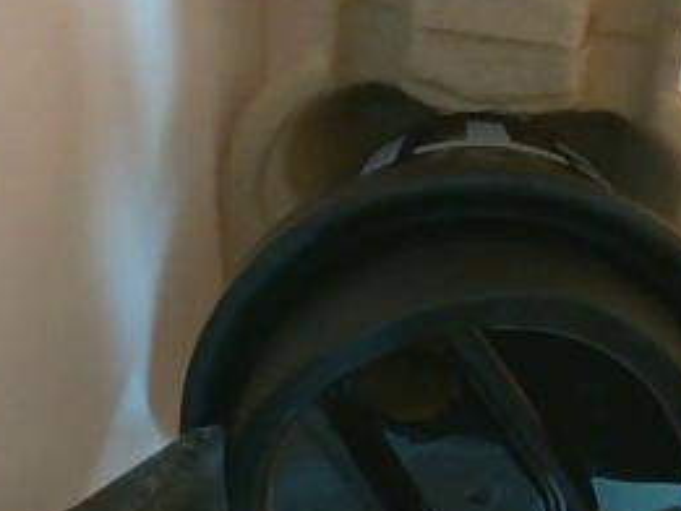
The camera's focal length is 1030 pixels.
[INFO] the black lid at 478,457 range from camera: 0.135 meters.
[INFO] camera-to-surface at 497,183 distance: 0.138 meters.
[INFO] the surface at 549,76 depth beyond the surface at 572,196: 0.035 meters.
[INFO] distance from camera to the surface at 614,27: 0.170 meters.
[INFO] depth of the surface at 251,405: 0.136 meters.
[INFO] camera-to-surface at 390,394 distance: 0.135 meters.
